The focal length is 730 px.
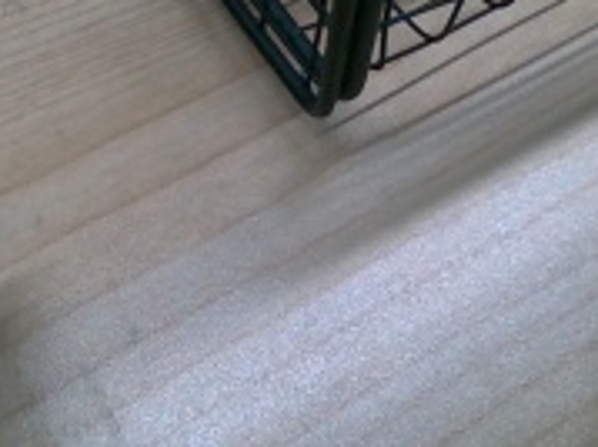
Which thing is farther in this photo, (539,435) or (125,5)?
(125,5)

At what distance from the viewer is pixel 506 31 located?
4.99 inches

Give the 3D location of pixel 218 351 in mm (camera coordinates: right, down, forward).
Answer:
(-11, 18, 100)

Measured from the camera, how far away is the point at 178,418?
0.315 ft

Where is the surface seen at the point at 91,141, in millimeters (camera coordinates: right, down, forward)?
(-33, -13, 113)

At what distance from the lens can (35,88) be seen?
11.7 cm

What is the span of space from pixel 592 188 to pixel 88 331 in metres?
0.079

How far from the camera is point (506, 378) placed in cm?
10.1

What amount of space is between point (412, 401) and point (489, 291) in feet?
0.065

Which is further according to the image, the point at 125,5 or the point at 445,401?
the point at 125,5

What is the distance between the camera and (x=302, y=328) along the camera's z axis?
0.102m

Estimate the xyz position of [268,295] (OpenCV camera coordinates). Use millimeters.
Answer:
(-4, 10, 104)

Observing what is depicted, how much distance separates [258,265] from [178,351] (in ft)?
0.056

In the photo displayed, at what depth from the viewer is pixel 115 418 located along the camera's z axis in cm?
9.6

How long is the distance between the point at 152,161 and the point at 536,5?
7.3cm

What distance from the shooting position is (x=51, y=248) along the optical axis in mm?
105

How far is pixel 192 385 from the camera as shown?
0.098 metres

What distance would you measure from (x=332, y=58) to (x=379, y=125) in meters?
0.025

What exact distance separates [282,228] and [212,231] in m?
0.010

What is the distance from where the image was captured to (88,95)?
0.117 m

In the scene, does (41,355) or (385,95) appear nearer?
(41,355)
